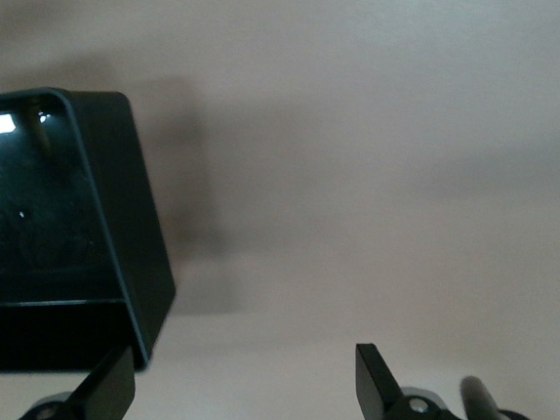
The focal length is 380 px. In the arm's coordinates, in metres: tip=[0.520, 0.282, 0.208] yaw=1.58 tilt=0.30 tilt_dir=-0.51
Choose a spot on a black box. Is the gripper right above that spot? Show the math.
Black box: pixel (101, 201)
Where the gripper would land: (288, 198)
Gap right in the image: about -0.117 m
Gap up in the image: about 0.031 m
Image right, in the arm's axes = (cos(yaw), sin(yaw)) = (cos(1.58), sin(1.58)) = (-0.009, 1.000)
Image up, in the arm's axes = (-sin(yaw), cos(yaw)) = (-1.000, -0.009)
Move = gap right * image right + gap up * image up = -0.117 * (-0.009, 1.000) + 0.031 * (-1.000, -0.009) = (-0.030, -0.117) m
Target = tip + move = (0.520, 0.282) + (-0.030, -0.117) = (0.490, 0.165) m
Length of the move = sqrt((-0.030)^2 + (-0.117)^2) = 0.121 m
Lined up (within 0.02 m)? 0.121 >= 0.02, so no
